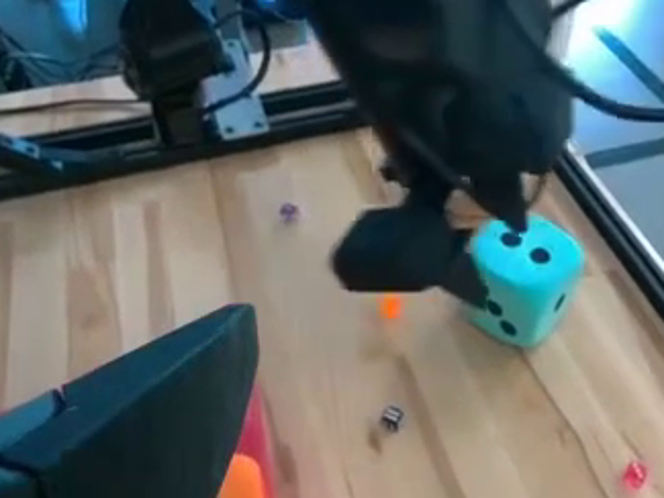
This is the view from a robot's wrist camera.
Relative to pixel 472,3, the teal die near 524,278 is further back by 25.0 cm.
Of pixel 317,1 and pixel 599,47, the camera is farther from pixel 599,47.
In the real scene, pixel 599,47 and the teal die near 524,278 are separated by 221.0 cm, point to point.
The distance from the camera to pixel 624,131 comes out to 204.1 cm.
Depth comparison of pixel 472,15 and pixel 593,405: the farther is pixel 593,405.
